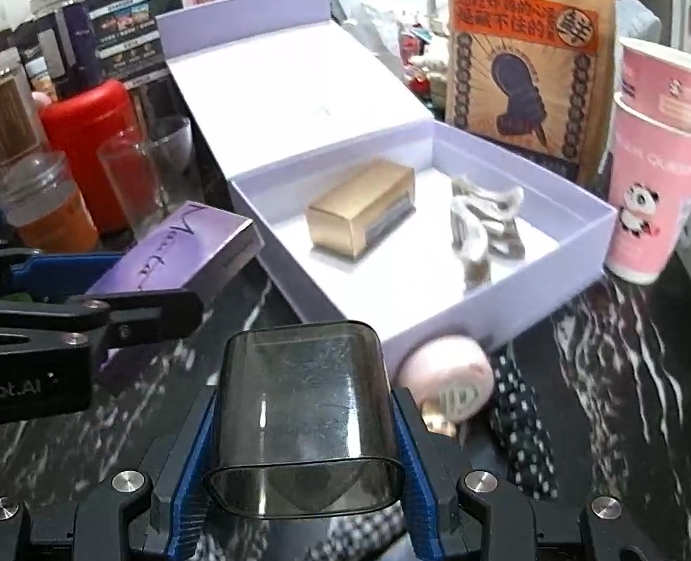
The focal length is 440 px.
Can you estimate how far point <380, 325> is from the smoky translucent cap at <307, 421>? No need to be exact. around 8 inches
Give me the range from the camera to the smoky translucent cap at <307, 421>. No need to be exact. around 4 inches
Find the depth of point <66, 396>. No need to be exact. around 3 inches
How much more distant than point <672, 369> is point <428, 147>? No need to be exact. around 8 inches
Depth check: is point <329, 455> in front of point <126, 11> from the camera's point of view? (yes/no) yes
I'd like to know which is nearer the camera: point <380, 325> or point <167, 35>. point <380, 325>
